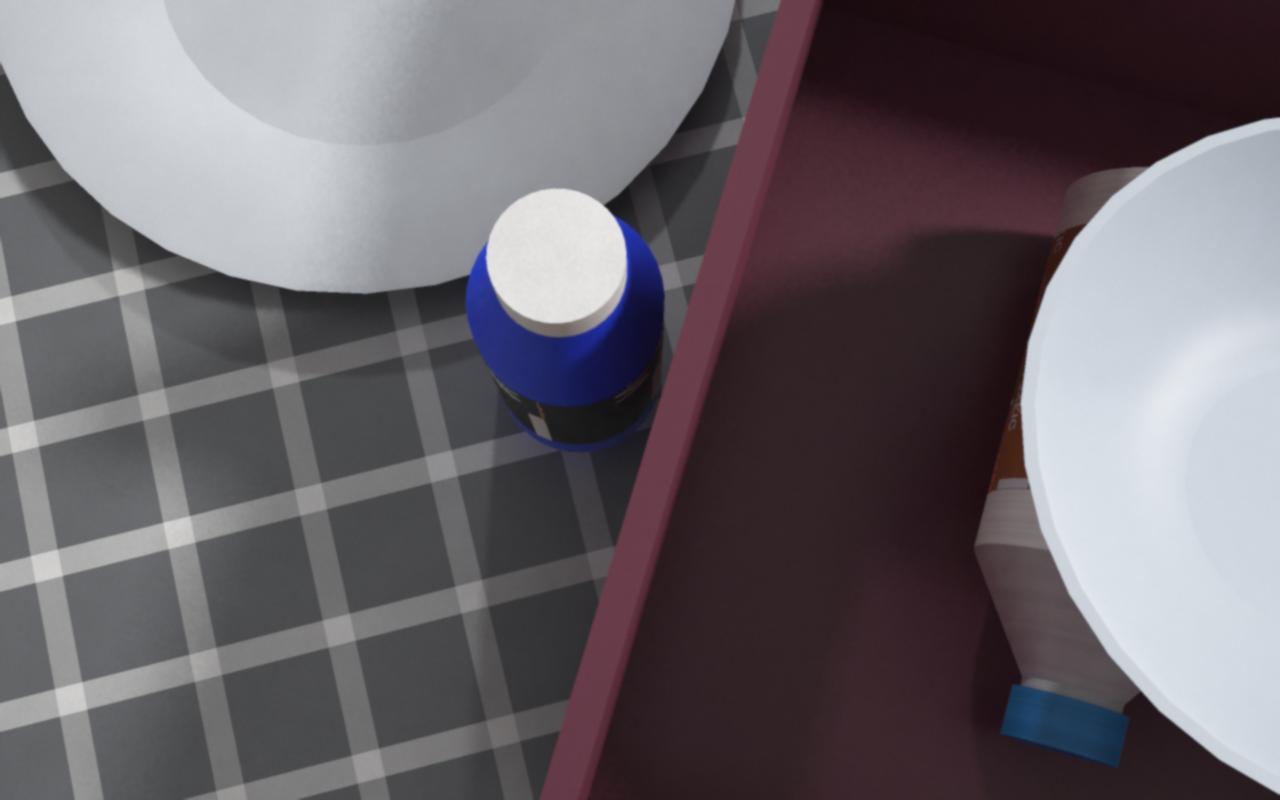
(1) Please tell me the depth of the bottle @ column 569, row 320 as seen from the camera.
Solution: Around 32.5 cm
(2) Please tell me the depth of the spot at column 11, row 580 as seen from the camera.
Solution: Around 43.8 cm
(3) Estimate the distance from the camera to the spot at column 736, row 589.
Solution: Around 43.3 cm
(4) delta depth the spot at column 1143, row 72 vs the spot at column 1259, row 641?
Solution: Around 9.7 cm
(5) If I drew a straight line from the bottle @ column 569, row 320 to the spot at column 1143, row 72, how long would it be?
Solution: Around 21.8 cm
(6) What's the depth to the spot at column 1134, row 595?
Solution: Around 34.3 cm
